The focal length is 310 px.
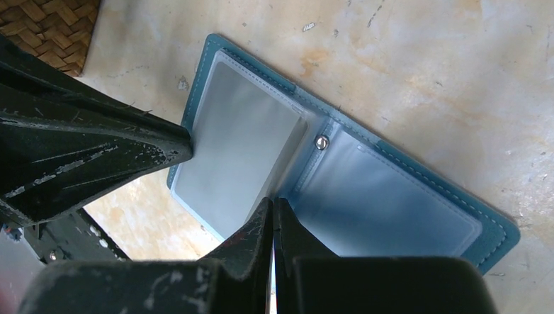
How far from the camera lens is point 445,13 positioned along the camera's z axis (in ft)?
0.34

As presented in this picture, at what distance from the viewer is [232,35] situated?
15.4cm

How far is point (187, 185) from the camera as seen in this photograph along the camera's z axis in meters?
0.18

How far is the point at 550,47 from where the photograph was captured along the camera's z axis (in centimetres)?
9.0

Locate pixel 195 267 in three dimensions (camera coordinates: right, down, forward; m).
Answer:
(-0.009, 0.012, 0.034)

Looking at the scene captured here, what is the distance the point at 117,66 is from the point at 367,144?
0.586ft

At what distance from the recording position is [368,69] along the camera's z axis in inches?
4.77

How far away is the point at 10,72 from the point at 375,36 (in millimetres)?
142

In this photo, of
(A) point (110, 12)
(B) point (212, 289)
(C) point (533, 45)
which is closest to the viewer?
(B) point (212, 289)

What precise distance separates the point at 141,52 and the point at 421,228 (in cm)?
18.7

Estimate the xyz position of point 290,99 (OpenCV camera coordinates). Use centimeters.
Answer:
(0.6, -2.5, 13.6)

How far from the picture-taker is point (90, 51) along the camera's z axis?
8.91 inches

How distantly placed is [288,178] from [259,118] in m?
0.03

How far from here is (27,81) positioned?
124mm

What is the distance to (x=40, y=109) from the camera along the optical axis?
12.0cm

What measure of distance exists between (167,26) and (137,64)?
38mm

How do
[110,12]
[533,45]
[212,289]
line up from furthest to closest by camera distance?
[110,12] → [533,45] → [212,289]

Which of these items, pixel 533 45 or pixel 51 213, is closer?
pixel 533 45

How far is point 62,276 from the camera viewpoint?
0.03m

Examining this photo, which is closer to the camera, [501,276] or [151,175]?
[501,276]

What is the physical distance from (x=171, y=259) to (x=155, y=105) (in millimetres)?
112

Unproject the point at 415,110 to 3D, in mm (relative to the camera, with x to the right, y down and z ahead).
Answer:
(52, -18, 115)

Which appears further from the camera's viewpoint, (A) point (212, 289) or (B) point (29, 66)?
(B) point (29, 66)
